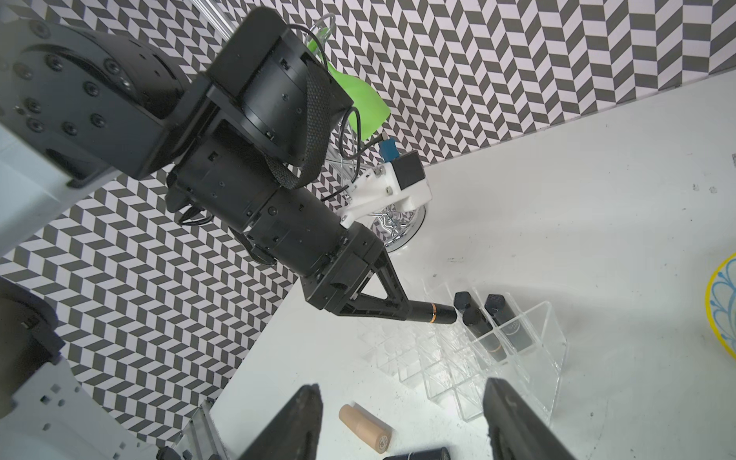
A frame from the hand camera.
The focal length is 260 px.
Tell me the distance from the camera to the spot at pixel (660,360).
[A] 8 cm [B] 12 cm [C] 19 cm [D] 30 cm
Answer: [C] 19 cm
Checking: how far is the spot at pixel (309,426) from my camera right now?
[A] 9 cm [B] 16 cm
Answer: [A] 9 cm
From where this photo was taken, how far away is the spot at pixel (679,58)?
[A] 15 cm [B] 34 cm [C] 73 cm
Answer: [B] 34 cm
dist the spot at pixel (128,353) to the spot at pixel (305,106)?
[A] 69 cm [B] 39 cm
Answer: [A] 69 cm
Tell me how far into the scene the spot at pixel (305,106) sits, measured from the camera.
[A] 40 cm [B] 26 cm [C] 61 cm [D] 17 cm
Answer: [D] 17 cm
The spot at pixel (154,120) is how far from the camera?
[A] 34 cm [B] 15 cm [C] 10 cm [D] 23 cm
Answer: [B] 15 cm
